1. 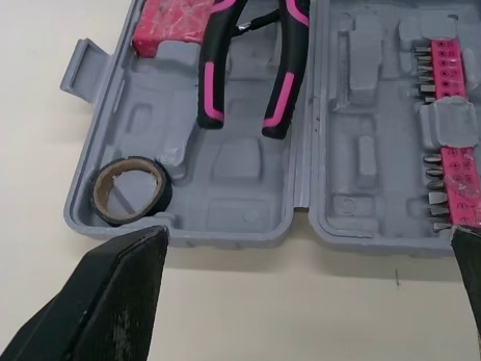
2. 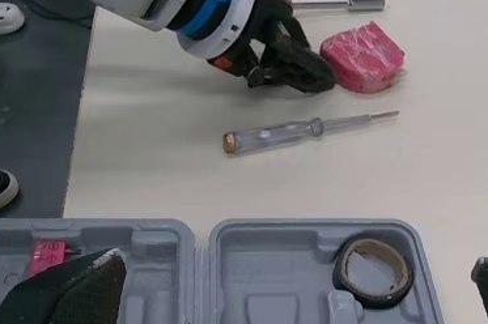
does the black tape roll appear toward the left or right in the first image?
Left
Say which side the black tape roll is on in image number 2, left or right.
Right
